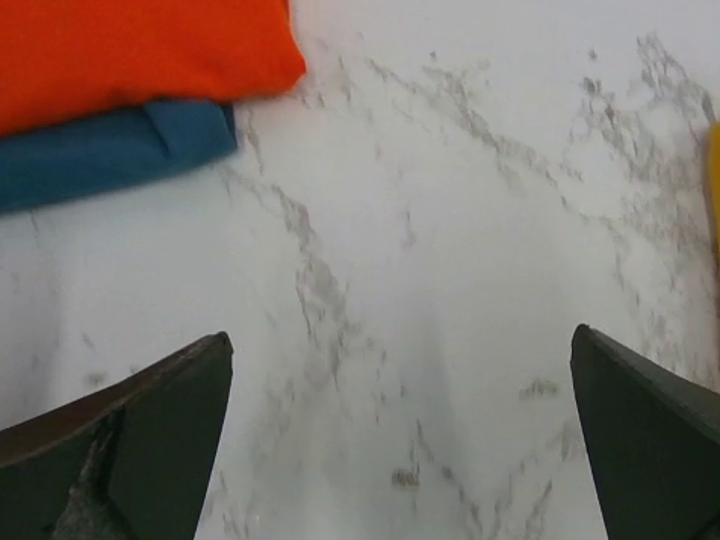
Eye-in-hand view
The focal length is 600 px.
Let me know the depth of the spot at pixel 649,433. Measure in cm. 9.9 centimeters
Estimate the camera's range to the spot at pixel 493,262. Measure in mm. 247 millimeters
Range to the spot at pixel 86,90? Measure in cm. 24.1 centimeters
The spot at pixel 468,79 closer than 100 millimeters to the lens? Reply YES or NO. NO
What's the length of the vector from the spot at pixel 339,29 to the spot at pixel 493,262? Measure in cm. 14.7 centimeters
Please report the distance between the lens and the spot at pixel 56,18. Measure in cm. 23.7 centimeters
